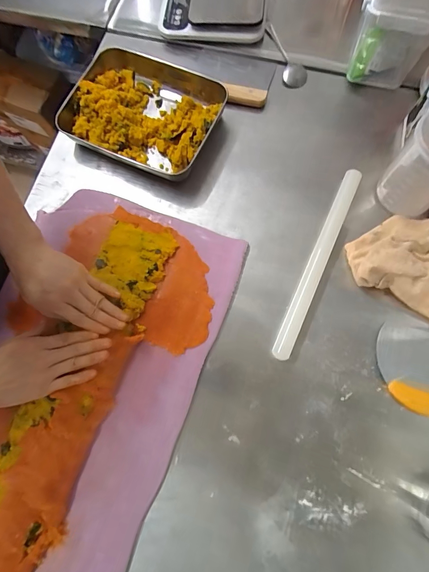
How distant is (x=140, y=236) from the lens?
20.16 inches

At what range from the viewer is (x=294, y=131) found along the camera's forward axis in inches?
22.77

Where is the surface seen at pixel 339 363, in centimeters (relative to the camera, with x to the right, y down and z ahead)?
(18.1, 11.3, 46.8)

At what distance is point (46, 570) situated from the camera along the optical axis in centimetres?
41.1

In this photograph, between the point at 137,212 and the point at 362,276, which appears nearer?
the point at 362,276

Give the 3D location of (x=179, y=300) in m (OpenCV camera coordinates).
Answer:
(-0.053, 0.023, 0.496)

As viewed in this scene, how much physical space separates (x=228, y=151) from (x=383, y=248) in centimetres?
30.8

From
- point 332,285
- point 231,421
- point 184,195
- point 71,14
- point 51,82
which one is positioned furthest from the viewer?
point 51,82

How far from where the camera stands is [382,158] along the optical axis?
1.978ft

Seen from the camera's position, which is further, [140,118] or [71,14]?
[71,14]

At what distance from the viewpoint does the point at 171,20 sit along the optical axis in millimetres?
641

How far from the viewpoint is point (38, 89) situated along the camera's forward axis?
3.297ft

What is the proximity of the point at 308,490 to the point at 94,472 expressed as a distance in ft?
0.95

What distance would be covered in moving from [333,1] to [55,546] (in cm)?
106.3

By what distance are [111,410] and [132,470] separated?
0.09m

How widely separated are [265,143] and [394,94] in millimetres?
250

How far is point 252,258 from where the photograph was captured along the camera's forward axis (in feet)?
1.70

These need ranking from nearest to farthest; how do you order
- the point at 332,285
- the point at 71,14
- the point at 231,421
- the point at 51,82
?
the point at 231,421 < the point at 332,285 < the point at 71,14 < the point at 51,82

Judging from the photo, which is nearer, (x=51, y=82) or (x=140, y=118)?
(x=140, y=118)

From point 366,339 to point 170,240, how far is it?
0.34m

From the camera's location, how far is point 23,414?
0.45 metres

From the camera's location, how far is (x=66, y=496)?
0.42 metres

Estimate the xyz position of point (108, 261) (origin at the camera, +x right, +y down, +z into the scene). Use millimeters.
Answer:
(-164, -39, 501)
